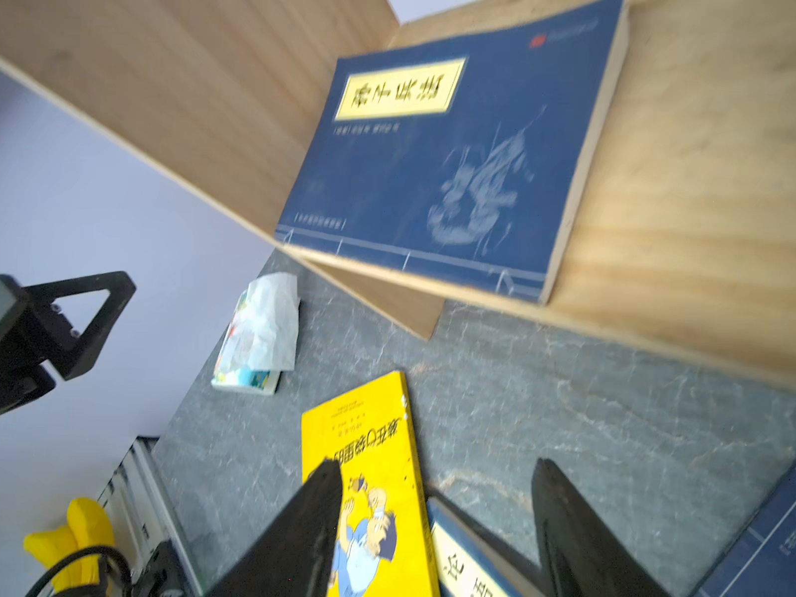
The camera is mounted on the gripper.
Question: Is the narrow yellow label located at (412, 90) leftwards compared to the claw?
Options: Yes | No
Answer: Yes

Question: How much reach is still needed along the approach axis to get level with the narrow yellow label located at (412, 90)?
Options: 0.16m | 0.10m | 0.27m
Answer: 0.16m

Question: From the wrist cam's point of view, where is the navy book located at (442, 181) relative to the gripper's aim, horizontally and vertically?
Options: right: 0.01m, down: 0.06m | right: 0.01m, up: 0.06m
Answer: right: 0.01m, up: 0.06m

